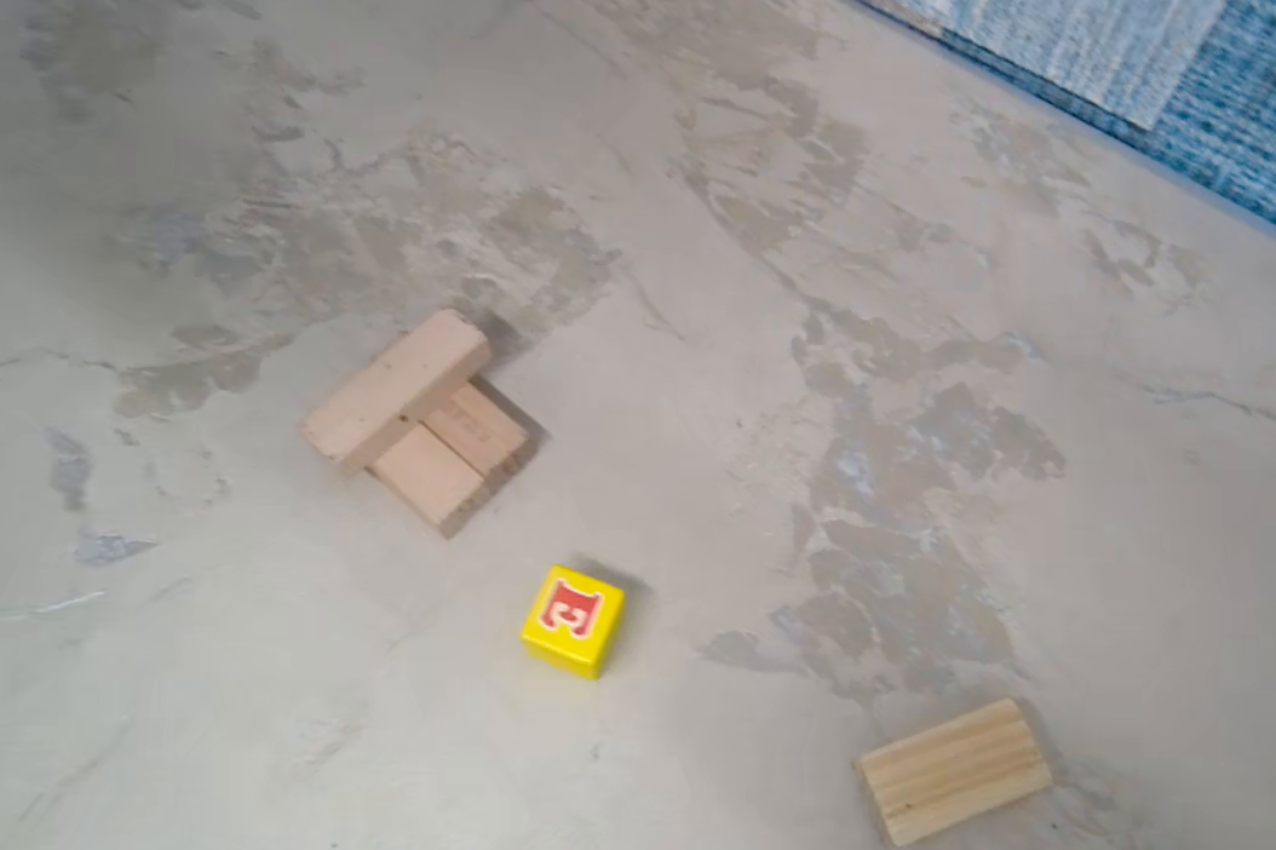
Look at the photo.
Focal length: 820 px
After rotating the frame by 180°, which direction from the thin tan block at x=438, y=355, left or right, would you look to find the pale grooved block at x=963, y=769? Left
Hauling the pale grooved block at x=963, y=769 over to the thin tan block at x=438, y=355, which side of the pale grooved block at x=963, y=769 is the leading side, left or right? Left
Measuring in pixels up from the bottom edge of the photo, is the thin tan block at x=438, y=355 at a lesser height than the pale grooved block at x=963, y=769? No
